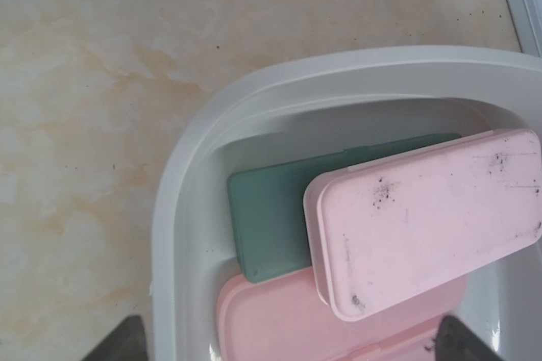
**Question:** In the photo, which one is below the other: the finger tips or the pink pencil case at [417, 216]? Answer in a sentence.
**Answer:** The finger tips appear below the pink pencil case at [417, 216] in the photo.

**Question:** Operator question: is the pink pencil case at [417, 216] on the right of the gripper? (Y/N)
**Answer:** Y

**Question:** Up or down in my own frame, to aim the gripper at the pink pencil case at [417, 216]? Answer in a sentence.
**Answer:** In the gripper's frame, the vertical direction toward the pink pencil case at [417, 216] is down.

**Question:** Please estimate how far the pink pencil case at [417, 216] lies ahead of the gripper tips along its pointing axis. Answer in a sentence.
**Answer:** In the pointing direction, the distance still to close between the jaws and the pink pencil case at [417, 216] is 118 mm.

